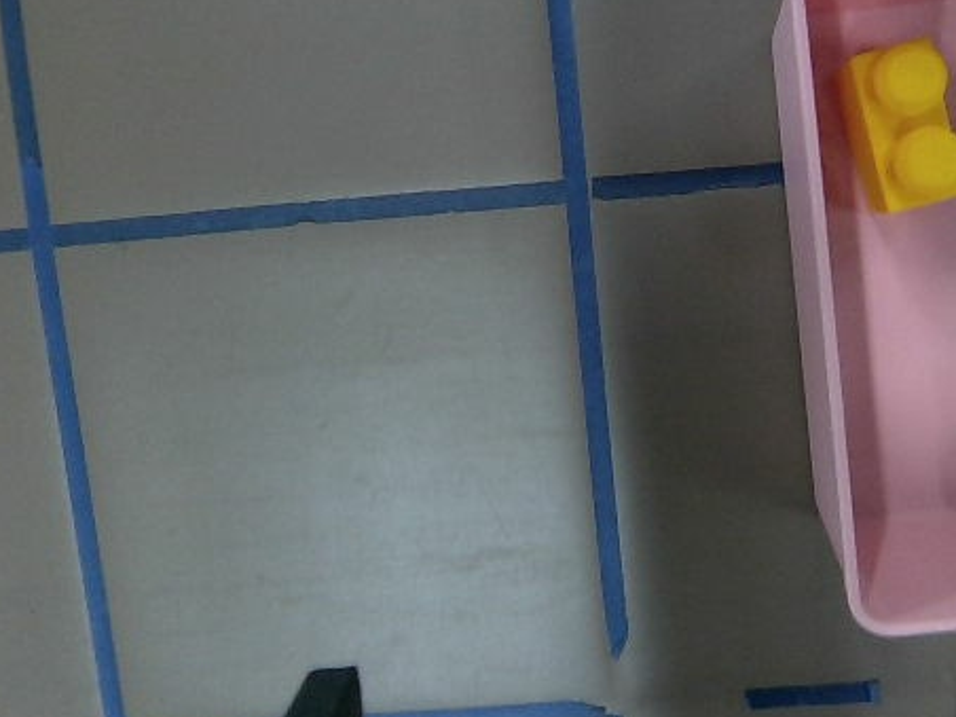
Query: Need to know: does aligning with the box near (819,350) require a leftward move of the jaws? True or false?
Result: False
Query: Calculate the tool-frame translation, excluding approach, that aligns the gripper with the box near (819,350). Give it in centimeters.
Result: Right: 6.9 cm; up: 2.7 cm
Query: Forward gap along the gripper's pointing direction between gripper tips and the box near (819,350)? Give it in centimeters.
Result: 20.3 cm
